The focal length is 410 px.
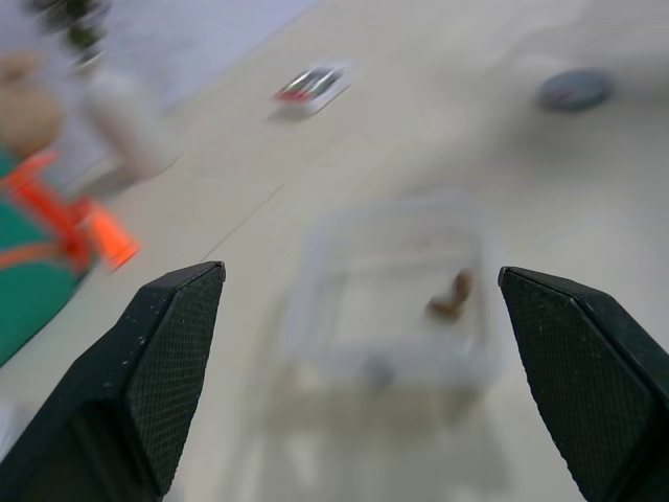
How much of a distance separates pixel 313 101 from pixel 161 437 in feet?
1.60

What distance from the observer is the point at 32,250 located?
1.157 ft

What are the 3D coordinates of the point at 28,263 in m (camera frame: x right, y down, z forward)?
(-0.262, 0.010, 0.351)

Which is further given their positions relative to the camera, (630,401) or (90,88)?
(90,88)

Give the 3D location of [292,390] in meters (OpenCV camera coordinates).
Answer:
(-0.023, 0.079, 0.233)

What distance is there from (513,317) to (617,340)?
0.107ft

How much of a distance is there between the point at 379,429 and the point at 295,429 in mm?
46

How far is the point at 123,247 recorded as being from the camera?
409 mm

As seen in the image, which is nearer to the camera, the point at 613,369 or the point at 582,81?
the point at 613,369

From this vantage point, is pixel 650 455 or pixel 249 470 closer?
pixel 650 455

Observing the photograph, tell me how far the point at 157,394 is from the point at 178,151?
50.7 cm

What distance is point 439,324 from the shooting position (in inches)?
8.81

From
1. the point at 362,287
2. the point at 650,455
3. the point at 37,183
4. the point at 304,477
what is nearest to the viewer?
the point at 650,455

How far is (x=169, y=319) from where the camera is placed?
70 millimetres

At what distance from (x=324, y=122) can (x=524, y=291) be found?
407mm

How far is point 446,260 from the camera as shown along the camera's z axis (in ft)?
0.84

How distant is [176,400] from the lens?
0.233ft

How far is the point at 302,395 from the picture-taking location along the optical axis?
22.9 cm

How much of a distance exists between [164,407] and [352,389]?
16.5 centimetres

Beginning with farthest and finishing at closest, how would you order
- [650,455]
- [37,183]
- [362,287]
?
1. [37,183]
2. [362,287]
3. [650,455]

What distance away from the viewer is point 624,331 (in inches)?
2.61

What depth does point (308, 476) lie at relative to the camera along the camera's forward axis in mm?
197

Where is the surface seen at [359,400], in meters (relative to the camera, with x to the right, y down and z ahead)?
(0.014, 0.078, 0.215)
